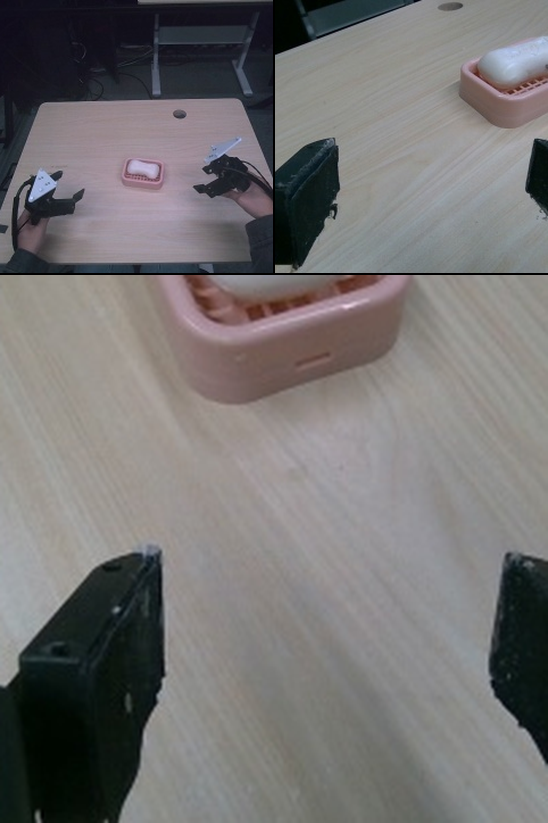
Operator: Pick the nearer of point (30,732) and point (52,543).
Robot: point (30,732)
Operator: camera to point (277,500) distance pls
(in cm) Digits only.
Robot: 20.5
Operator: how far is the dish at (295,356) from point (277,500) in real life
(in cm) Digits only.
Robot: 5.0
